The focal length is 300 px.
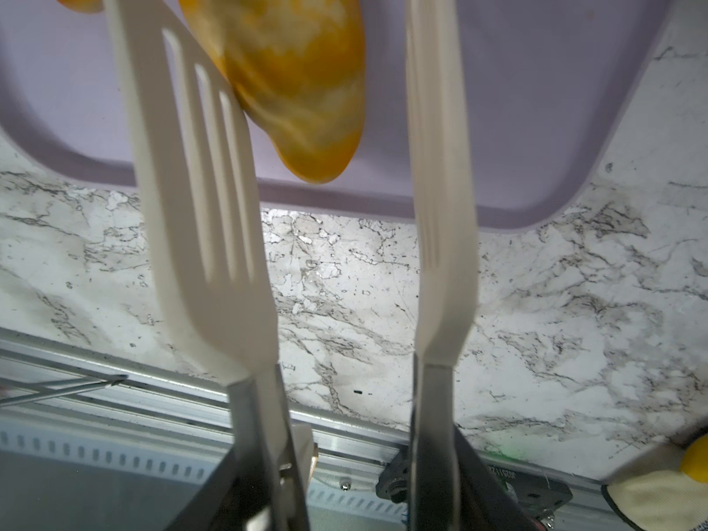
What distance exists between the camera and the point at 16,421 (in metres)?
0.233

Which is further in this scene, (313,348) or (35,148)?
(313,348)

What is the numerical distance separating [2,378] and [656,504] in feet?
1.812

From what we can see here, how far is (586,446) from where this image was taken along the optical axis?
0.928 feet

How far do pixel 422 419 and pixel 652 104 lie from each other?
182 millimetres

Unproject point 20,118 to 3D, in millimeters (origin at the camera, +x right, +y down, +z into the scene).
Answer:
(-145, -60, 127)

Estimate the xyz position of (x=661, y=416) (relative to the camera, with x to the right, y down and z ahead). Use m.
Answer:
(0.271, 0.124, 0.265)

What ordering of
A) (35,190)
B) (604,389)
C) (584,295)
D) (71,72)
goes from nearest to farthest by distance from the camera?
(71,72)
(35,190)
(584,295)
(604,389)

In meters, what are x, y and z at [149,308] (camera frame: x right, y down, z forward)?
(-0.129, 0.025, 0.188)

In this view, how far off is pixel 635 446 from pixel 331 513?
0.305 m

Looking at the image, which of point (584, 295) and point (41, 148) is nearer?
point (41, 148)

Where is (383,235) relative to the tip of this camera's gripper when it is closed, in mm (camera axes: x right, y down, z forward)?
(18, -64, 73)

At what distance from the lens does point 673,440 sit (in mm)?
284

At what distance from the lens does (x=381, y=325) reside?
201 millimetres

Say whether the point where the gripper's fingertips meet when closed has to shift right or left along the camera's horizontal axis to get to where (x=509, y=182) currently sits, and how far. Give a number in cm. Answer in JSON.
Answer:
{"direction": "right", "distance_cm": 8.2}

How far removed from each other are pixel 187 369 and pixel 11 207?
13.0 cm

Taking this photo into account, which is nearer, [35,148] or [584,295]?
[35,148]

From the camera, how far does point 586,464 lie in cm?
29.9

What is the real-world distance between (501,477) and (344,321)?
0.237 metres

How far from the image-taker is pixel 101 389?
0.222 meters

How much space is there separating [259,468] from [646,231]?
22.9cm

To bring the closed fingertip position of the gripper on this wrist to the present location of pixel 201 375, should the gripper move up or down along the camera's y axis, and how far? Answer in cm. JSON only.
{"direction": "down", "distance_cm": 2.7}

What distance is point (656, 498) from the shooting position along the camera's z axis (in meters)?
0.283

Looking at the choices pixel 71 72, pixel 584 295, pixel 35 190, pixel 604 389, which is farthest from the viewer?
pixel 604 389

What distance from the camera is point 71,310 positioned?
0.187 metres

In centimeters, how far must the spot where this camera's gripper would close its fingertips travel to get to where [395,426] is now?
18.5

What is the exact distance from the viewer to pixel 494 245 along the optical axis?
0.574 feet
